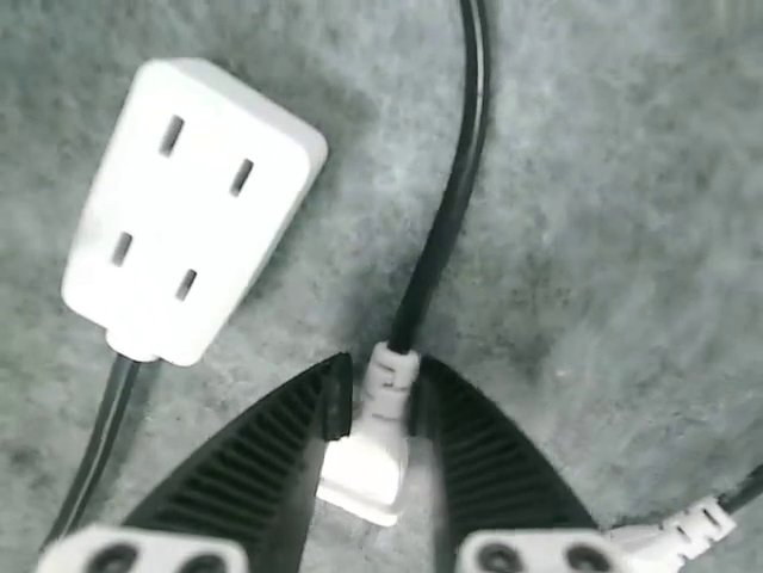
A gripper closing on the outlet seen at column 184, row 204 needs an opening of about 3.4 cm.
Tip to tip, the outlet seen at column 184, row 204 measures about 5.6 cm.
The camera sees the white plug seen at column 360, row 472 at a depth of 12.5 cm.
